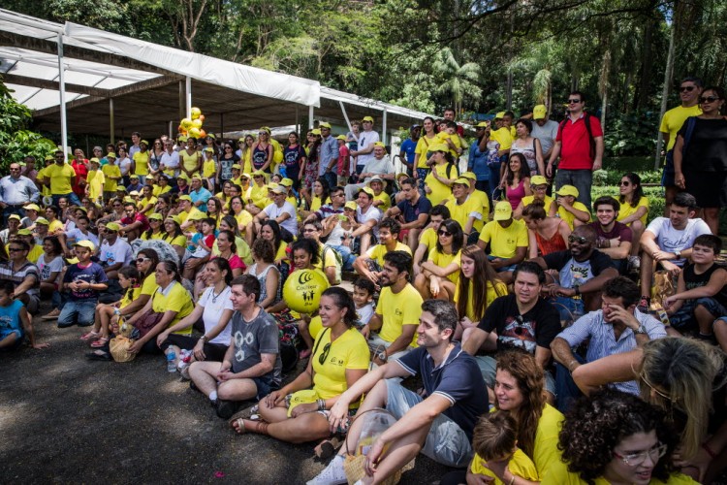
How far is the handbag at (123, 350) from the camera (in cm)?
561.7
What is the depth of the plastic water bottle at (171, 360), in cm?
537.1
